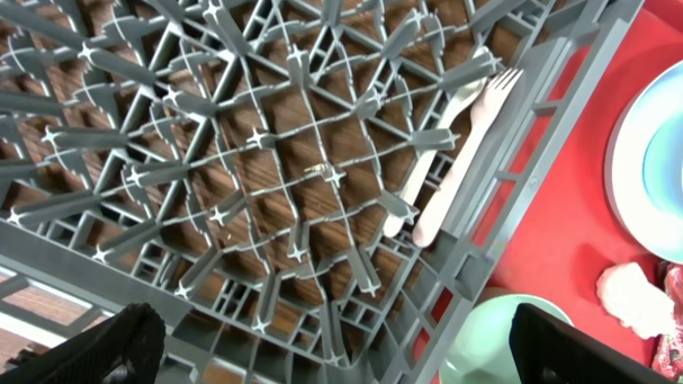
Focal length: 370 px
Does the camera see pixel column 263, row 311 at a greater distance than the white fork at column 461, row 155?
=> No
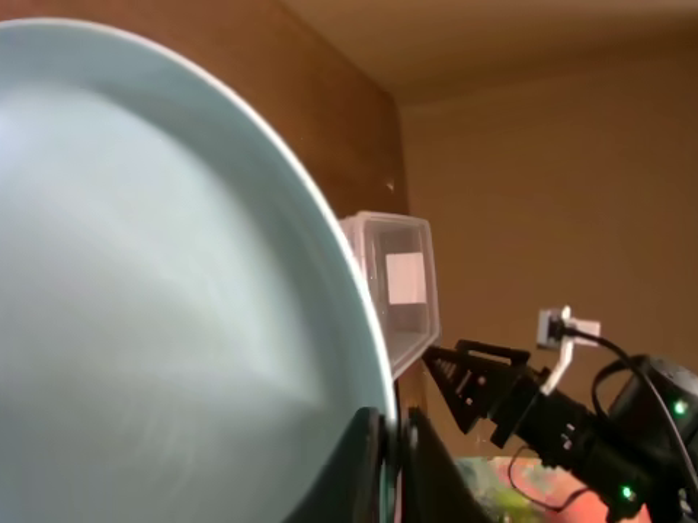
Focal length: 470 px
Does the camera see pixel column 615, row 265 at a greater distance than the plate at column 119, row 276?
=> Yes
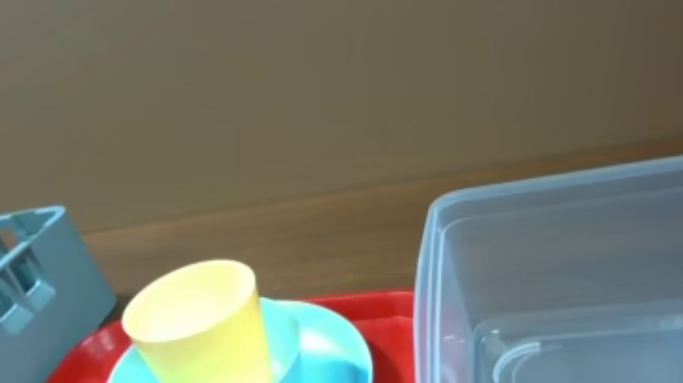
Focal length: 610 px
Does the camera see pixel column 99, row 378 at a greater distance than the cup at column 198, row 331?
=> Yes
